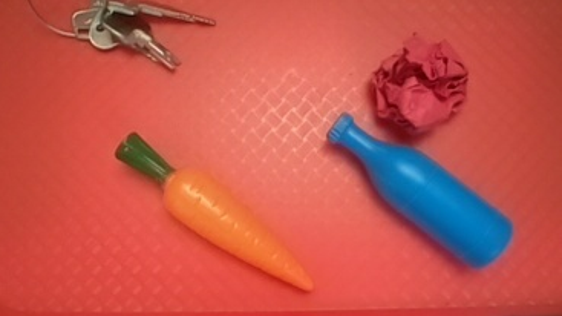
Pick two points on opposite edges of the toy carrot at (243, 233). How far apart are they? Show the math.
Physical size ≈ 12.3 cm
Opposite edges: (119, 146), (311, 280)
Size in pixels = √((311 − 119)² + (280 − 146)²) = 234 px
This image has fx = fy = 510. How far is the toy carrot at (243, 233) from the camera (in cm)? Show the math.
Depth = focal length × physical size / size in pixels = 510 × 12.3 / 234 = 26.8 cm
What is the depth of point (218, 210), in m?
0.261
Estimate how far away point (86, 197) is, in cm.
28.3
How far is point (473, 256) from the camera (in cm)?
25.7
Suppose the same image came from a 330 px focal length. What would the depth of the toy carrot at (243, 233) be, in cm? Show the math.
Depth = focal length × physical size / size in pixels = 330 × 12.3 / 234 = 17.3 cm
